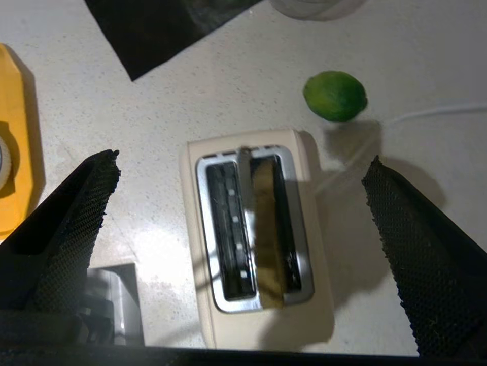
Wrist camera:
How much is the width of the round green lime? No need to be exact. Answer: ~8 centimetres
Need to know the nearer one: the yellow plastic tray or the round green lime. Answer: the round green lime
